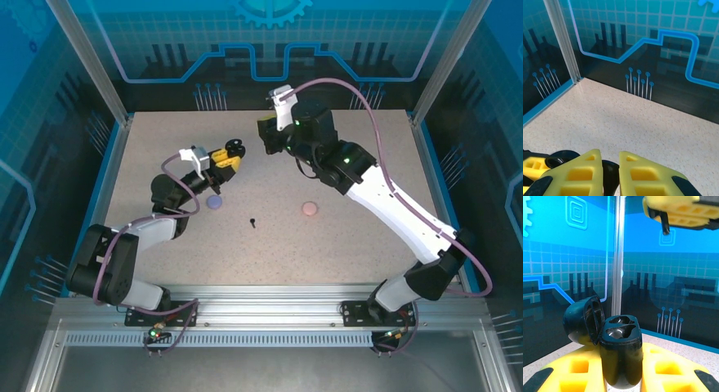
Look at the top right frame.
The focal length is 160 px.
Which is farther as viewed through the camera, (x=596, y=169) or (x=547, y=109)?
(x=547, y=109)

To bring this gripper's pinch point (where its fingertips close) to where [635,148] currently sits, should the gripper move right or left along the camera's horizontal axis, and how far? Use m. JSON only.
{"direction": "right", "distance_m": 0.053}

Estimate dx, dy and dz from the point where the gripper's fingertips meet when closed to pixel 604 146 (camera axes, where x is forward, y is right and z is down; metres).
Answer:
(0.448, -0.050, 0.131)

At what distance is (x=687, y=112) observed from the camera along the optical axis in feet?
2.04

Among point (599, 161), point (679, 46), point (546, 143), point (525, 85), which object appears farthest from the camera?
point (525, 85)

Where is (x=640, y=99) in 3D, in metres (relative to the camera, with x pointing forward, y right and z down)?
(0.699, 0.082, 0.005)

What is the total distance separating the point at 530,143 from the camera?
56.6 centimetres

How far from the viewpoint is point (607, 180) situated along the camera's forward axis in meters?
0.09

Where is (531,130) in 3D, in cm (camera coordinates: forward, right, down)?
(61.0, -35.7, 13.0)

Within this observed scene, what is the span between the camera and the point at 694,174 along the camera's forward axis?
18.14 inches

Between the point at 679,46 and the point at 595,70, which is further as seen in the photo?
the point at 595,70

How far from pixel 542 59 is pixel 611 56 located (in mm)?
308

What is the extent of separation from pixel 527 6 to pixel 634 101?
0.55 m

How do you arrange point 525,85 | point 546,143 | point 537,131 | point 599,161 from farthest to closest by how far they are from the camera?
point 525,85 → point 537,131 → point 546,143 → point 599,161

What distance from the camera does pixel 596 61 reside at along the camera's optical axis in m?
0.73

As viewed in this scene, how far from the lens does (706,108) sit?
1.864ft

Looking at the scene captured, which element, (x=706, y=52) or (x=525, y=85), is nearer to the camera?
(x=706, y=52)

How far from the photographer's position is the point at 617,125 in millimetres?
603

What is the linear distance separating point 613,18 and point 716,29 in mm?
311

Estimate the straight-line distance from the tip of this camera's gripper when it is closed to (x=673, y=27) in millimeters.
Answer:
468

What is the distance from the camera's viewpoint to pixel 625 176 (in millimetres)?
63

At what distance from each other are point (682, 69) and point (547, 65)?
57.2 cm

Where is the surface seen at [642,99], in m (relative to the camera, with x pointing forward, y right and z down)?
(0.695, 0.089, 0.008)

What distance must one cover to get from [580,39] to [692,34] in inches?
17.90

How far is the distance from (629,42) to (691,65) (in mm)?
221

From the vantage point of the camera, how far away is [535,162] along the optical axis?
18.9cm

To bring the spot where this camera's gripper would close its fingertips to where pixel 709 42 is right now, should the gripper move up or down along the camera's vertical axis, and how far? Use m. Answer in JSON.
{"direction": "up", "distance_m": 0.183}
